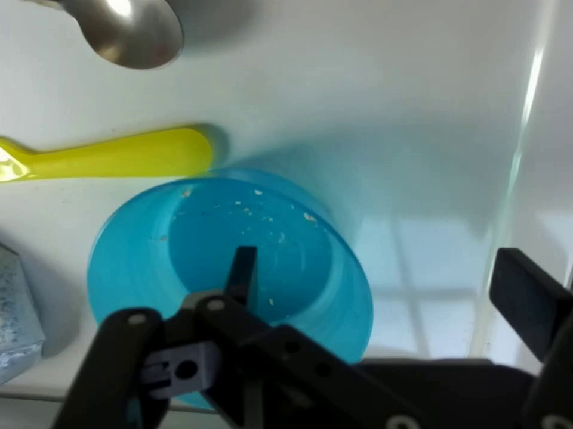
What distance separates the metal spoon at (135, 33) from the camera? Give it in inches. Roughly 6.8 inches.
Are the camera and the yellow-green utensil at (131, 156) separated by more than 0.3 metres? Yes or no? No.
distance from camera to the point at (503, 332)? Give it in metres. Roughly 0.225 metres.
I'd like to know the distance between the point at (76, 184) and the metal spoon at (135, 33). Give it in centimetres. Roughly 8.6 centimetres.
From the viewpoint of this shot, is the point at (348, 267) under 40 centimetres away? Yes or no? Yes.
